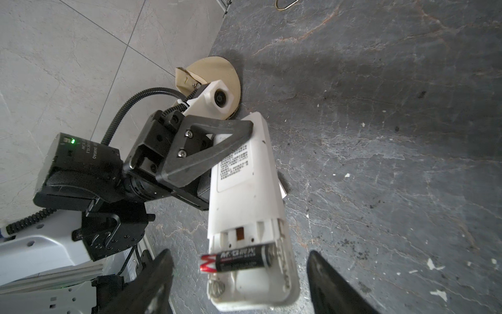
Give the end-effector-frame move to the battery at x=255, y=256, all three parts. [m] Answer in JSON. Count left and up and forward as positive. Answer: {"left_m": -0.009, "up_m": 0.002, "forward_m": -0.001}
